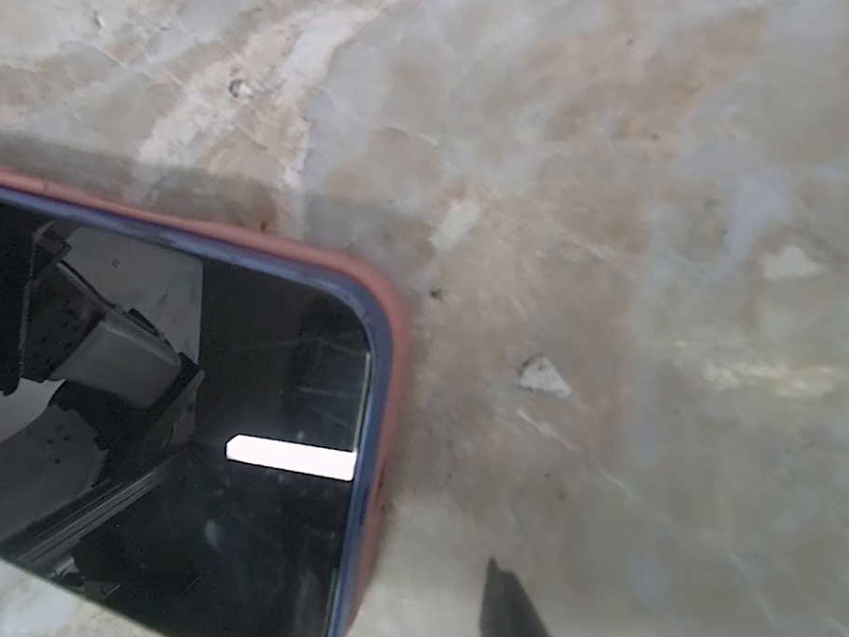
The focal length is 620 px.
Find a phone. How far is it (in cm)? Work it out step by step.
Pixel: (109, 387)
Edges: (14, 562), (104, 199)
Size in the image = √((104 − 14)² + (562 − 199)²) = 374 px
Physical size ≈ 7.6 cm
Distance = focal length × physical size ÷ size in the image = 620 × 7.6 ÷ 374 = 12.6 cm
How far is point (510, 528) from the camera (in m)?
0.12
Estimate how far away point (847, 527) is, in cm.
10.1
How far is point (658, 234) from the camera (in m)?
0.10
